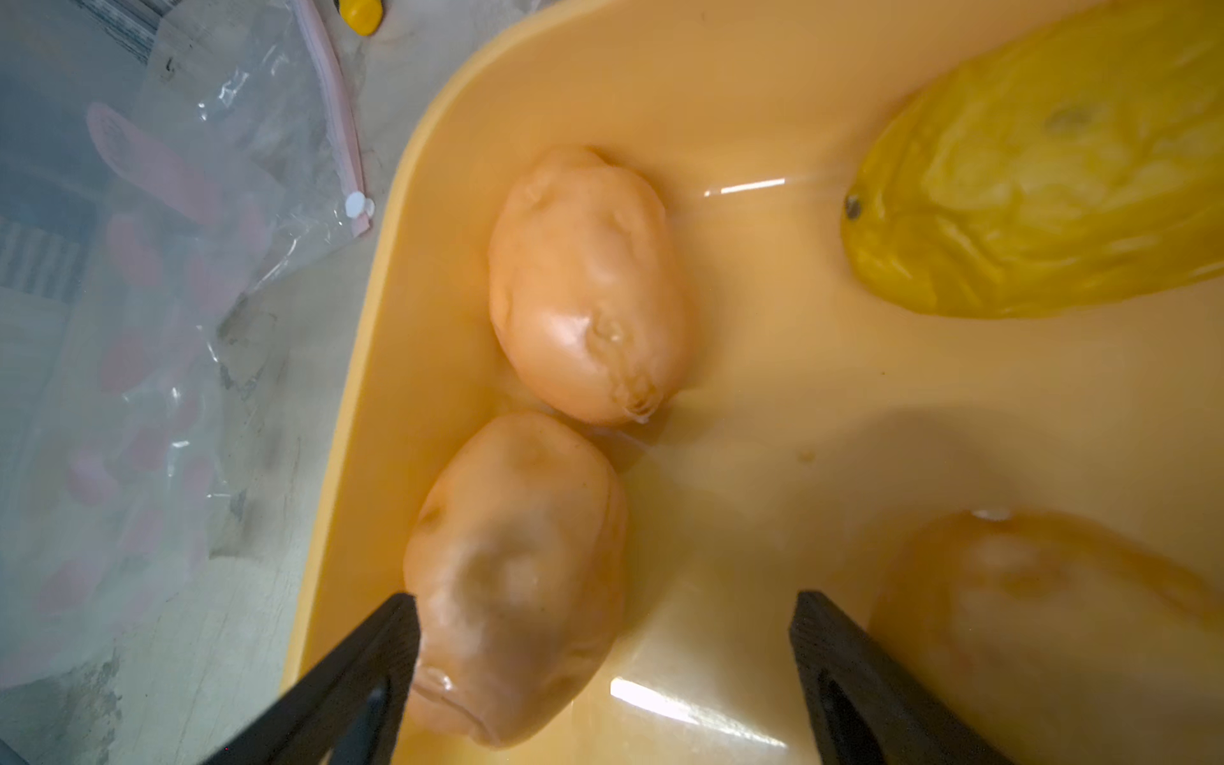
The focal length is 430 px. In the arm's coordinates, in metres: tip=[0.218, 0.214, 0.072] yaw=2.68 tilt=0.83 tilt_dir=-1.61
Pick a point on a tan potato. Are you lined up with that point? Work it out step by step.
Tan potato: pixel (516, 543)
Where the gripper would land if lowered straight down: (679, 585)
Error right in the picture ~ -0.029 m
Error up in the picture ~ 0.014 m
Picture right, in the arm's axes = (cos(yaw), sin(yaw)) = (cos(2.68), sin(2.68)) = (-0.895, 0.445)
Picture up, in the arm's axes = (-sin(yaw), cos(yaw)) = (-0.445, -0.895)
Move = error right * picture right + error up * picture up = -0.029 * (-0.895, 0.445) + 0.014 * (-0.445, -0.895) = (0.020, -0.025) m
Goal = tip + move = (0.218, 0.214) + (0.020, -0.025) = (0.238, 0.189) m
Distance to move = sqrt(0.020**2 + (-0.025)**2) = 0.032 m
Lined up (within 0.02 m)? 0.032 >= 0.02, so no
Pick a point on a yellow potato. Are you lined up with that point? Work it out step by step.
Yellow potato: pixel (1060, 633)
Where the gripper would land if lowered straight down: (679, 585)
Error right in the picture ~ 0.078 m
Error up in the picture ~ 0.005 m (as if seen from straight overhead; perspective puts the point's pixel below the landing spot)
Picture right, in the arm's axes = (cos(yaw), sin(yaw)) = (cos(2.68), sin(2.68)) = (-0.895, 0.445)
Picture up, in the arm's axes = (-sin(yaw), cos(yaw)) = (-0.445, -0.895)
Move = error right * picture right + error up * picture up = 0.078 * (-0.895, 0.445) + 0.005 * (-0.445, -0.895) = (-0.072, 0.030) m
Goal = tip + move = (0.218, 0.214) + (-0.072, 0.030) = (0.146, 0.244) m
Distance to move = sqrt((-0.072)**2 + 0.030**2) = 0.078 m
Lined up (within 0.02 m)? 0.078 >= 0.02, so no
